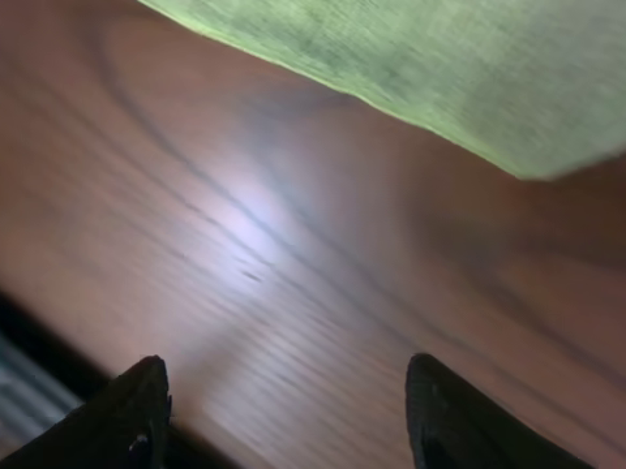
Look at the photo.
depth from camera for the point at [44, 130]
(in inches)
7.9 inches

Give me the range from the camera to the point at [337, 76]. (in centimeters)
15.6 centimeters

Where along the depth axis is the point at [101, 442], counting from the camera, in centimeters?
6.0 centimeters

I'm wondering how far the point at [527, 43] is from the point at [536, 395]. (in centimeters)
12.3 centimeters

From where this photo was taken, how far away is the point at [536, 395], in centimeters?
16.1 centimeters

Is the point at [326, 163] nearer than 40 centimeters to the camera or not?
Yep

